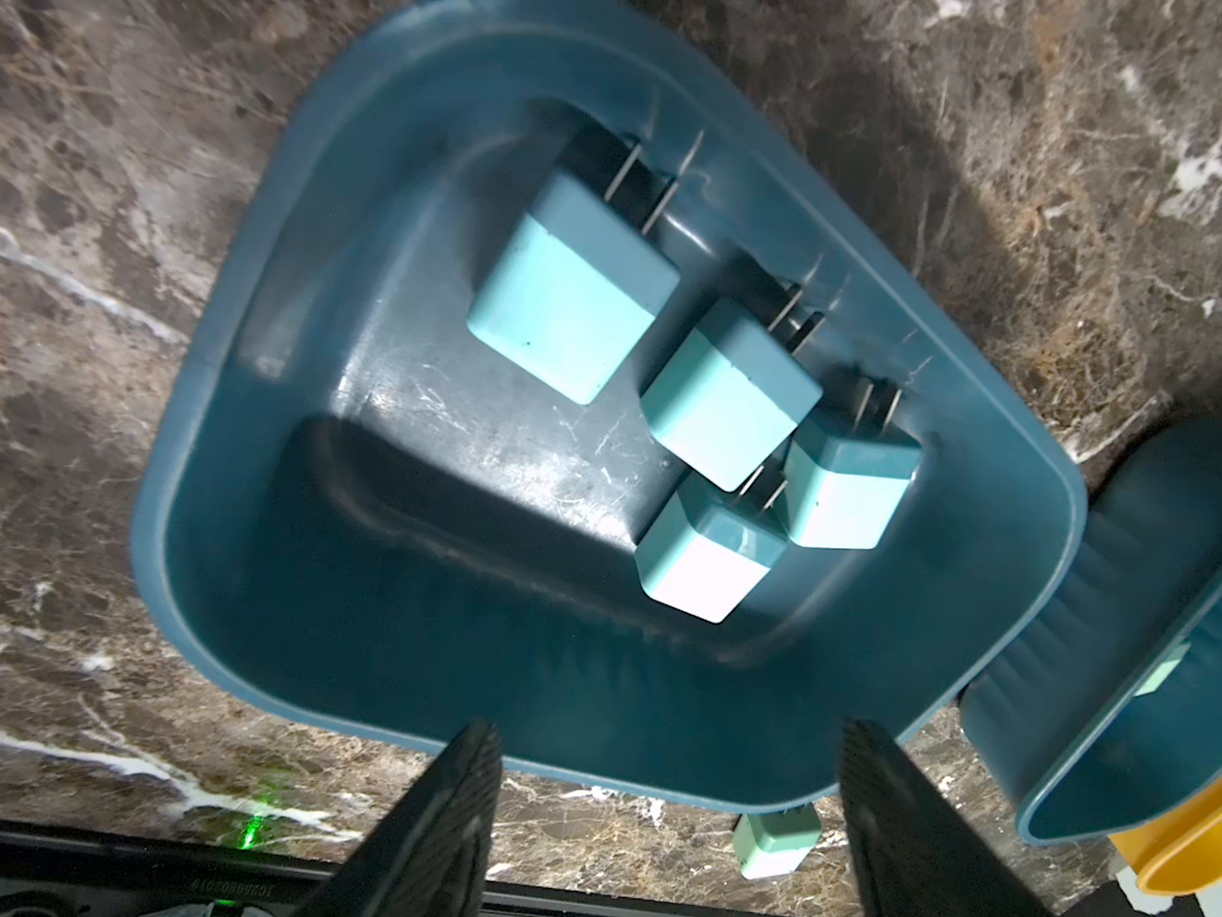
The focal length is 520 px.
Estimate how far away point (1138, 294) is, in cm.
21.5
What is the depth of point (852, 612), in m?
0.233
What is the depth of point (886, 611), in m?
0.223
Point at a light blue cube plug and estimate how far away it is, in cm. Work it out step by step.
Position in the image: (574, 293)
Endpoints: (520, 367), (623, 218)
Apparent size = √((623 - 520)² + (367 - 218)²) = 181 px
Physical size ≈ 4.4 cm
Depth = focal length × physical size / apparent size = 520 × 4.4 / 181 = 12.6 cm
